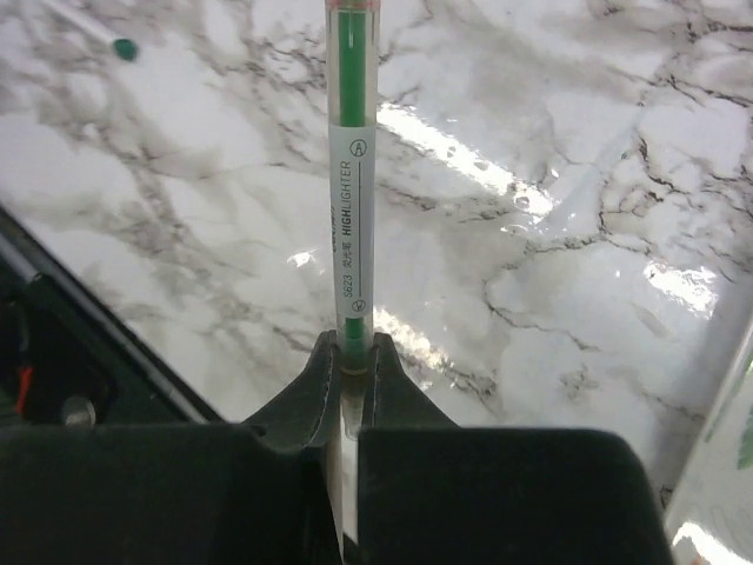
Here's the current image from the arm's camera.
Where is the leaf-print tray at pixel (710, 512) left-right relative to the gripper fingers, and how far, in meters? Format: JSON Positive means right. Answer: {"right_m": 0.143}
